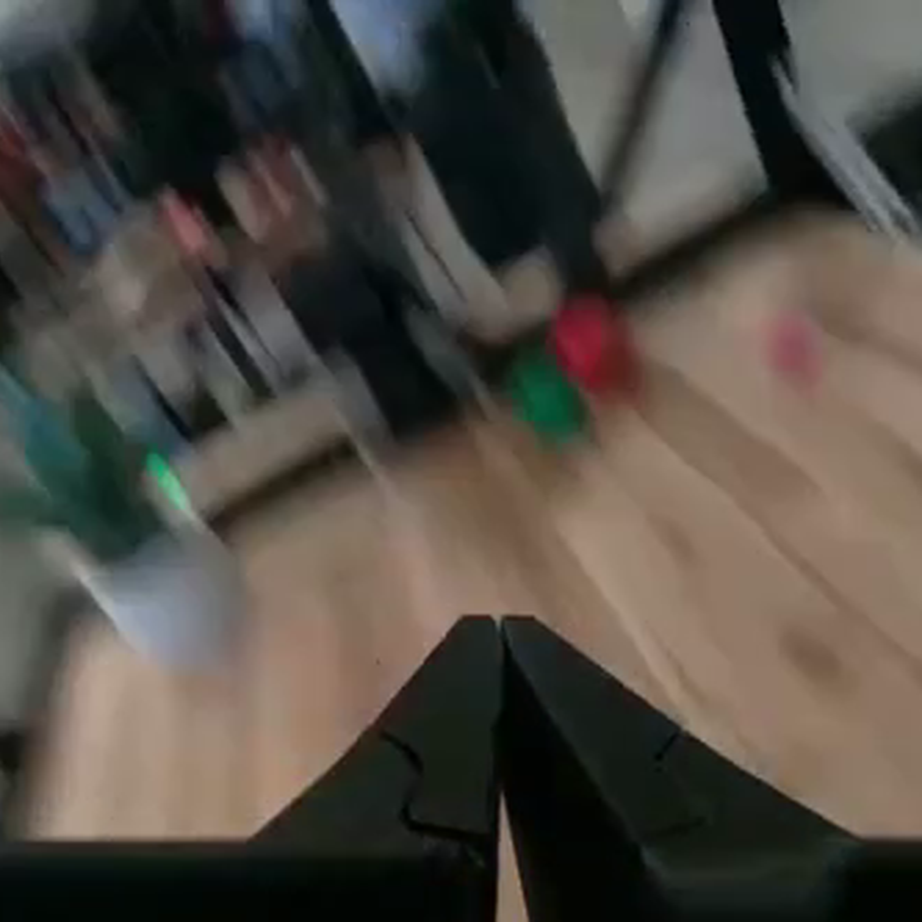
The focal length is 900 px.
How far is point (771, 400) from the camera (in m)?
0.559
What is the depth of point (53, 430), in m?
0.585
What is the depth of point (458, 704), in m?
0.079
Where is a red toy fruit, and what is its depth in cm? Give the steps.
Location: (593, 350)
Edge pixels: (557, 357), (625, 334)
Apparent size = √((625 − 557)² + (357 − 334)²) = 72 px
Physical size ≈ 5.2 cm
Distance = focal length × physical size ÷ apparent size = 900 × 5.2 ÷ 72 = 65.0 cm
